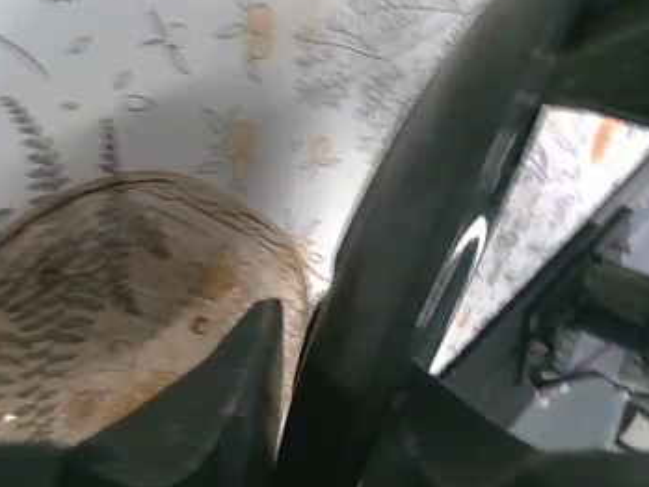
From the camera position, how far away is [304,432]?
0.106m

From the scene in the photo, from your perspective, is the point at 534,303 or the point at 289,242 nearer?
the point at 289,242

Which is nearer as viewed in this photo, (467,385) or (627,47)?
(627,47)

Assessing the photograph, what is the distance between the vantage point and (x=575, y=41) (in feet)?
0.596

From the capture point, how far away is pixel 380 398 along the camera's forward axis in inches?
3.71

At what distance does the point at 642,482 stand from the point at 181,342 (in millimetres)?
212

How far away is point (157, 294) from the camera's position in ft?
0.721

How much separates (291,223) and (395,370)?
0.540ft

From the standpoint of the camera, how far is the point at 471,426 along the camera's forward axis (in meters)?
0.084

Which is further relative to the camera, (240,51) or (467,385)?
(467,385)

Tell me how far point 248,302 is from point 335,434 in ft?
0.514

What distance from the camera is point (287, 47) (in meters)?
0.229

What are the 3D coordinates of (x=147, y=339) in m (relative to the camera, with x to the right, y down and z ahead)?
(-0.054, 0.029, 0.222)

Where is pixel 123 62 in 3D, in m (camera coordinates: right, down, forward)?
(-0.051, -0.046, 0.182)

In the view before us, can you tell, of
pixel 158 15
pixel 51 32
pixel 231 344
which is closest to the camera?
pixel 231 344

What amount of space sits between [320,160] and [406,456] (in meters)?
0.195

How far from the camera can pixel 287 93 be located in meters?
0.236

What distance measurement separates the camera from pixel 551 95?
19.1 cm

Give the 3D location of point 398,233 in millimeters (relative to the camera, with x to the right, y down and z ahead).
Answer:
(10, -1, 100)

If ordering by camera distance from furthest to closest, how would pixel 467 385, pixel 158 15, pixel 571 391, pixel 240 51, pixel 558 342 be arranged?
1. pixel 571 391
2. pixel 558 342
3. pixel 467 385
4. pixel 240 51
5. pixel 158 15

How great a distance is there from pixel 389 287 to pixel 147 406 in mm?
35

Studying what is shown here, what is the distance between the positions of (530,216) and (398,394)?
0.378m

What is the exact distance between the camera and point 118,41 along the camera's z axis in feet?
0.589
